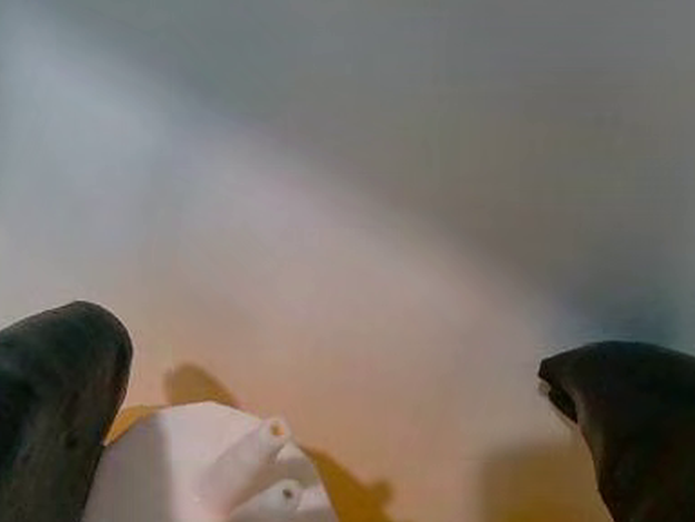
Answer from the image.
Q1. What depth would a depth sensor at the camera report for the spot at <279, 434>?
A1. 8.9 cm.

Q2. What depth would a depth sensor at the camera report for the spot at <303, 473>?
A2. 9.2 cm.

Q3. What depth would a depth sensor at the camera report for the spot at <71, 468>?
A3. 7.6 cm.

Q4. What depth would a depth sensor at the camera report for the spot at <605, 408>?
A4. 9.2 cm.

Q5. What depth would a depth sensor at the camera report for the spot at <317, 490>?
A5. 9.2 cm.

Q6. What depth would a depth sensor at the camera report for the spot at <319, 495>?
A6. 9.2 cm.

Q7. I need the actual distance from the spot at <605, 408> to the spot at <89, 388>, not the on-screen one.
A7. 6.2 cm.

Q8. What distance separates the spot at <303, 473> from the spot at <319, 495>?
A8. 0.4 cm.

